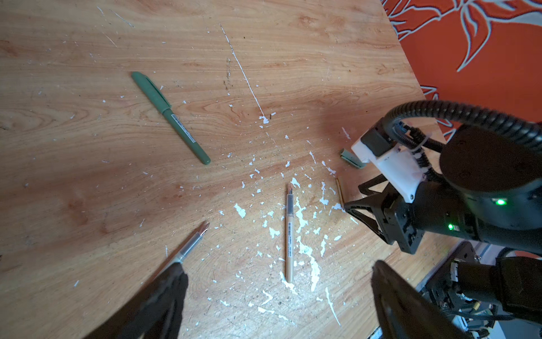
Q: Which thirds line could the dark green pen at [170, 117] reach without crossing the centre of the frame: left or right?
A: left
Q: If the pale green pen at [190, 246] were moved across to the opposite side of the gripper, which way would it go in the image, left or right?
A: right
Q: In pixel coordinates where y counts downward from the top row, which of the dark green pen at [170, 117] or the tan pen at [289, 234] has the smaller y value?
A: the dark green pen
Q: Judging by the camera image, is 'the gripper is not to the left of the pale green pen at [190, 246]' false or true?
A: true
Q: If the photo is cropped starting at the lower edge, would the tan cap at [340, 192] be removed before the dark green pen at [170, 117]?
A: yes
